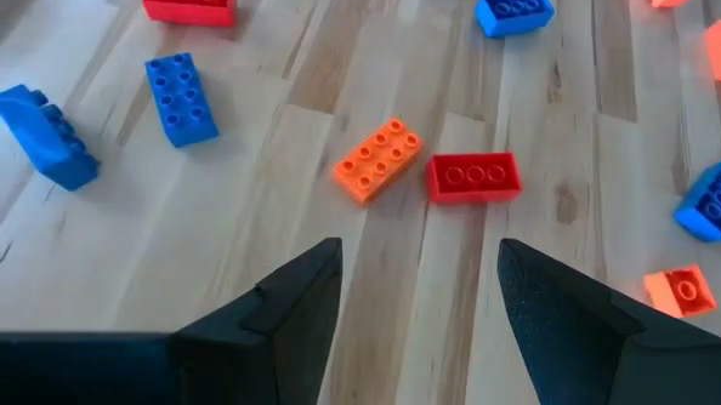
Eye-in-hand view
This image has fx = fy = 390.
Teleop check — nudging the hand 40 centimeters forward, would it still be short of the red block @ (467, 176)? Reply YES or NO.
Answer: NO.
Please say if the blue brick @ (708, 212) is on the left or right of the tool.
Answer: Right.
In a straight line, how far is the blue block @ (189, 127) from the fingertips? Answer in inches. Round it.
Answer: Roughly 9 inches.
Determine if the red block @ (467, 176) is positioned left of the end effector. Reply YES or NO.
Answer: NO.
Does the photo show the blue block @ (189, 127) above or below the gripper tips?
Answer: Above.
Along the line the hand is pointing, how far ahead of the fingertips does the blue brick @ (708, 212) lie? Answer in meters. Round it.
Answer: Roughly 0.18 meters.
